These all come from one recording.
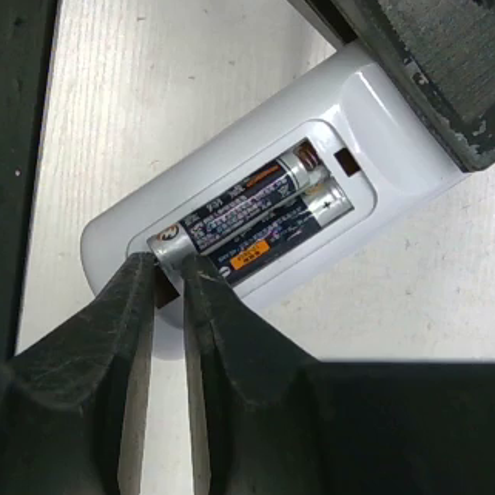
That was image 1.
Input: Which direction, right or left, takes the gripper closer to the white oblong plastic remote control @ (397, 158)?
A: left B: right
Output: B: right
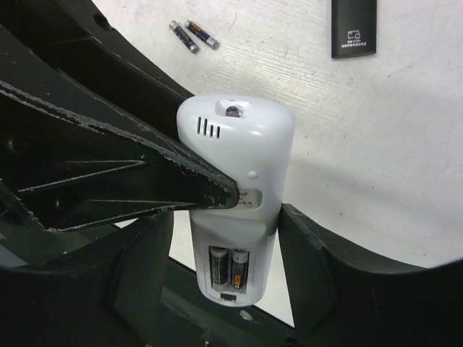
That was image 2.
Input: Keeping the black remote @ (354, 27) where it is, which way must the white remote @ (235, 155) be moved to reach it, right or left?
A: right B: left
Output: A: right
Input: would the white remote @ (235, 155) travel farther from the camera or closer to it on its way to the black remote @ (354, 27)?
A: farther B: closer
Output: A: farther
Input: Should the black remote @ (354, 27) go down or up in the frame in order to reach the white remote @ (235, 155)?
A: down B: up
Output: A: down
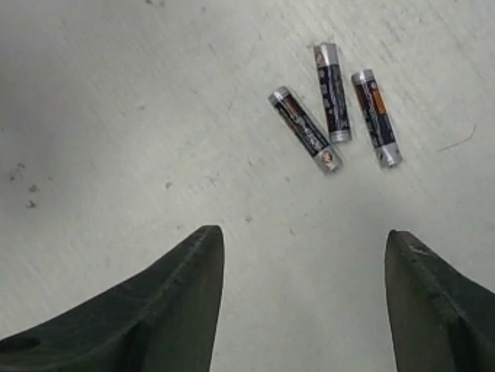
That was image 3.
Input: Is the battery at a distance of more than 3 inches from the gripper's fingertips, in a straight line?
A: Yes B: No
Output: A: Yes
